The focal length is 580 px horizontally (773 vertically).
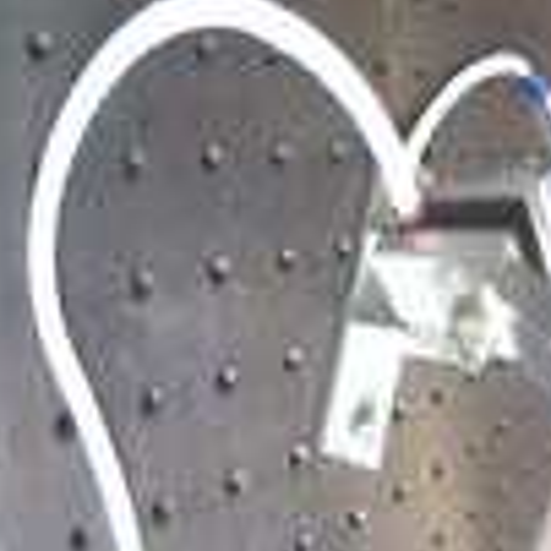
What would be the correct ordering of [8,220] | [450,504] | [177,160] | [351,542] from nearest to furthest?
[8,220]
[177,160]
[351,542]
[450,504]

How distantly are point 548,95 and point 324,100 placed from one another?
15.1 cm

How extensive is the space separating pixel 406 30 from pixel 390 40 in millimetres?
11

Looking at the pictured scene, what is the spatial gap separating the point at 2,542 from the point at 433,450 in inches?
6.24

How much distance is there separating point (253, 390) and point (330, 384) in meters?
0.029

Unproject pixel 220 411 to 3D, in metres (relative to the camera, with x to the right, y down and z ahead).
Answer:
(-0.015, 0.029, 0.162)

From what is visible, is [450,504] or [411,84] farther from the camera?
[450,504]

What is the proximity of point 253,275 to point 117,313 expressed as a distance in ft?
0.138

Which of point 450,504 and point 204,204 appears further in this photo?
point 450,504

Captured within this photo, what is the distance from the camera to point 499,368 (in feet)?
0.807

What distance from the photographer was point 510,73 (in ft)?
0.817

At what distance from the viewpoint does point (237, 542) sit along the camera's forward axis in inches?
6.56

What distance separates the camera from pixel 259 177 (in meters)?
0.168

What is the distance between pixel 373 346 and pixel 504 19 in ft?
0.470

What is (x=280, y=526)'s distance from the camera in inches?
6.93

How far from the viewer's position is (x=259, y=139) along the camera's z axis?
168 mm

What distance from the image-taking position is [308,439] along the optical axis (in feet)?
0.595

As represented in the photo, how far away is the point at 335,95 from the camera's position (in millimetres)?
185

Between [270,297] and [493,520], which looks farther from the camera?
[493,520]

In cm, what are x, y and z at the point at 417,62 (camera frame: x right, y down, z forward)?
(5.4, -6.0, 20.9)

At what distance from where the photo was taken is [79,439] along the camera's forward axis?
0.138 metres

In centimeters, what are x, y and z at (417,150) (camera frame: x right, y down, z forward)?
(5.2, -3.4, 20.7)

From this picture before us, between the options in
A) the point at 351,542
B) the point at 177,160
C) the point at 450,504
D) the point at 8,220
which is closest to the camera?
the point at 8,220
